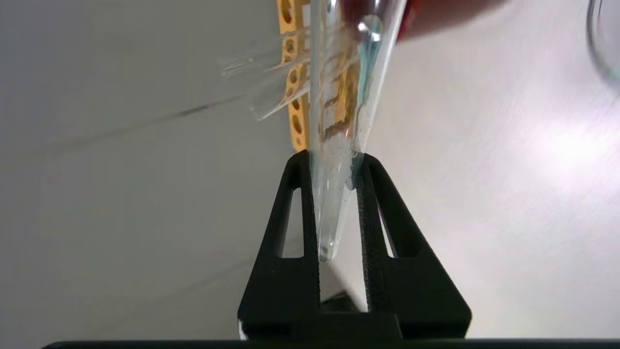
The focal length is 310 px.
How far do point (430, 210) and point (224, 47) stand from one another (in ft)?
1.26

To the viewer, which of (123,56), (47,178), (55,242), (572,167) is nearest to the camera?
(572,167)

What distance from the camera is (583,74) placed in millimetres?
175

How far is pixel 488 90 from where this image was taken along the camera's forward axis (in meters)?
0.23

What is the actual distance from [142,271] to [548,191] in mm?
681

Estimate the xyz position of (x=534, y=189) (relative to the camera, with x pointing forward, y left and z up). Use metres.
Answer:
(0.223, -0.164, -0.013)

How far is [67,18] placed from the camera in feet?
1.26

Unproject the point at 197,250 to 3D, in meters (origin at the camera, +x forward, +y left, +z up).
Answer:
(0.675, 0.237, -0.170)

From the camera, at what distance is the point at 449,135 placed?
10.97 inches

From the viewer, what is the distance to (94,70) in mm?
424

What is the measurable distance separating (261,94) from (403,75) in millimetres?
318

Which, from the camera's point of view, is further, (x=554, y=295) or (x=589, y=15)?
(x=554, y=295)

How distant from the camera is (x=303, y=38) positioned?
282mm

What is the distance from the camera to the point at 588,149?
0.18 metres

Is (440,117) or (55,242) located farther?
(55,242)

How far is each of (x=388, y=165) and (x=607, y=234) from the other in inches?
8.35

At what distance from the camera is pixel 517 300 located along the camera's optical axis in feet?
0.89

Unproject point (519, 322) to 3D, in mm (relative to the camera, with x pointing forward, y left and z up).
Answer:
(276, -189, -134)

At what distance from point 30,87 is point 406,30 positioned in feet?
1.57

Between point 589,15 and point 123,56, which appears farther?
point 123,56

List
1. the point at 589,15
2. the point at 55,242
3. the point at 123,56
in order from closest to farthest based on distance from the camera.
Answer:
the point at 589,15 → the point at 123,56 → the point at 55,242

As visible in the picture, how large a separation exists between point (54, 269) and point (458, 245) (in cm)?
64.4

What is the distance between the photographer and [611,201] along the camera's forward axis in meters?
0.18
